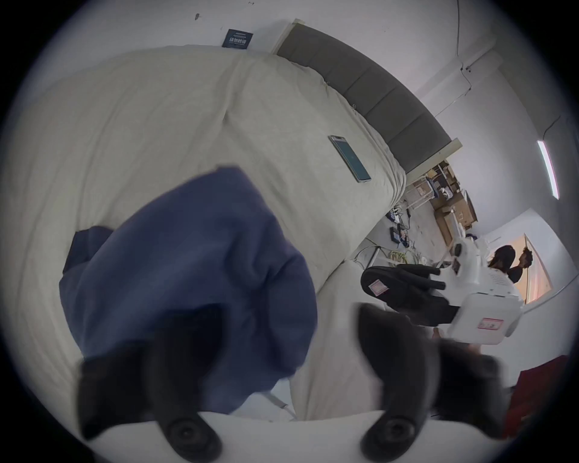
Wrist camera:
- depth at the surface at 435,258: 2.029 m
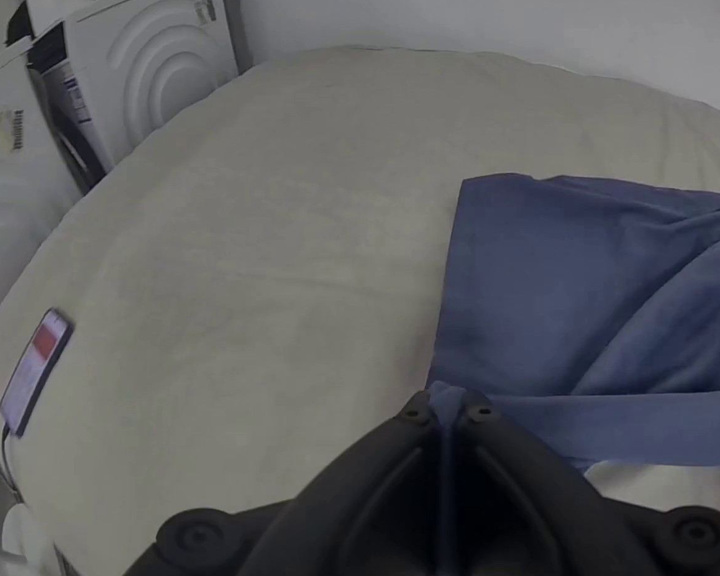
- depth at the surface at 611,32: 0.596 m
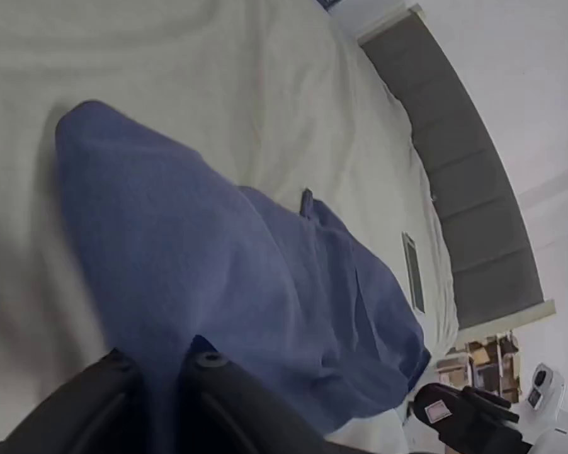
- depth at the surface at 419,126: 1.184 m
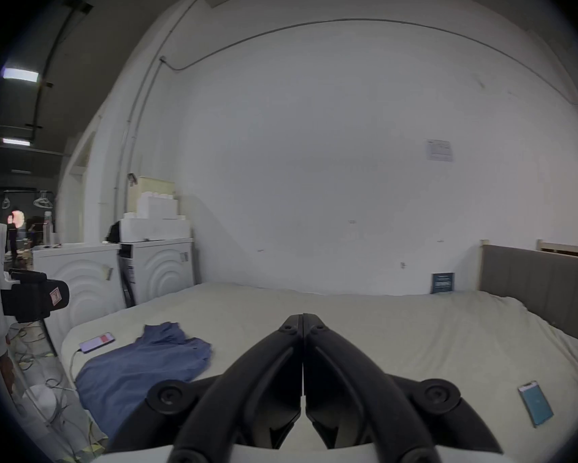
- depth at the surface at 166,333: 0.585 m
